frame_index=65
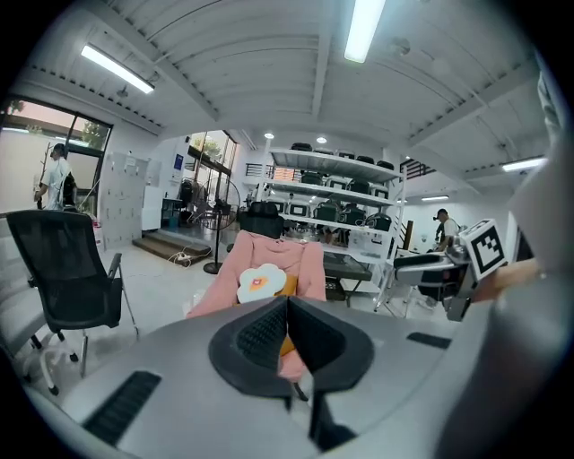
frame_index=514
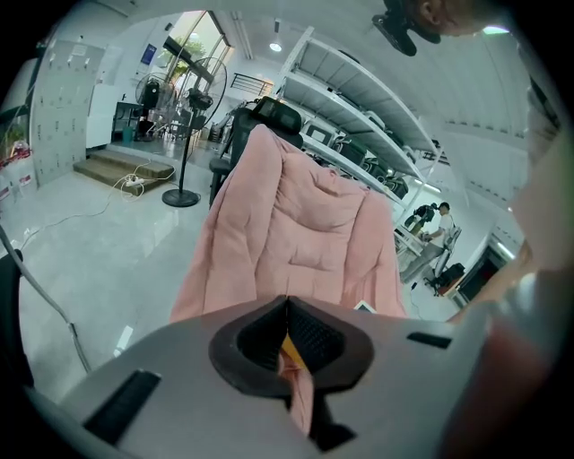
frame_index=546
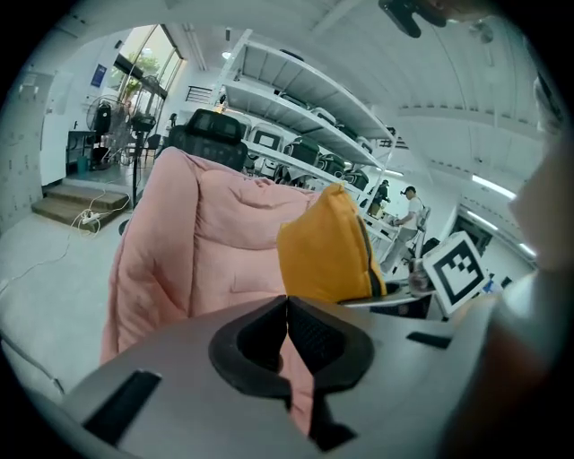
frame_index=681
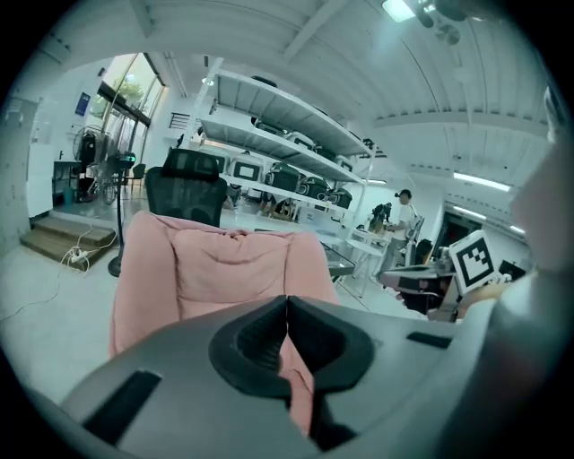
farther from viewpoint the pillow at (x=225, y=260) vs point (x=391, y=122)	point (x=391, y=122)
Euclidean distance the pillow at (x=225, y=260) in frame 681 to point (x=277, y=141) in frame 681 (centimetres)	106
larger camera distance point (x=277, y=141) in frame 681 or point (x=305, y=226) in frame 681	point (x=305, y=226) in frame 681
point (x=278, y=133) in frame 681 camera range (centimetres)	120
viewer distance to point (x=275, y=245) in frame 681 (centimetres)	47
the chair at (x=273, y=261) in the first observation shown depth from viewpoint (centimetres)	96
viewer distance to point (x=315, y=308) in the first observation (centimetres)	8
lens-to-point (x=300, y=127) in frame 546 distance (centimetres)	133
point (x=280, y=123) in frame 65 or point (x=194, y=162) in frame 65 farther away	point (x=194, y=162) in frame 65
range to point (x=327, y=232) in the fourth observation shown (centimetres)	184
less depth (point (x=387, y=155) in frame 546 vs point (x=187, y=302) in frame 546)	point (x=187, y=302) in frame 546
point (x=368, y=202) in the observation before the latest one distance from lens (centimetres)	164
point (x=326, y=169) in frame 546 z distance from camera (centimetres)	141
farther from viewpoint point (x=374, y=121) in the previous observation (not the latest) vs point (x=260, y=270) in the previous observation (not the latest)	point (x=374, y=121) in the previous observation (not the latest)
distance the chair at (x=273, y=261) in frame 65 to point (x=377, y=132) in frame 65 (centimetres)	289
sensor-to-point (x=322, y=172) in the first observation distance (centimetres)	227
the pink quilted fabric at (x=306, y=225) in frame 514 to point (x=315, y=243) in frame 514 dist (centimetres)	8
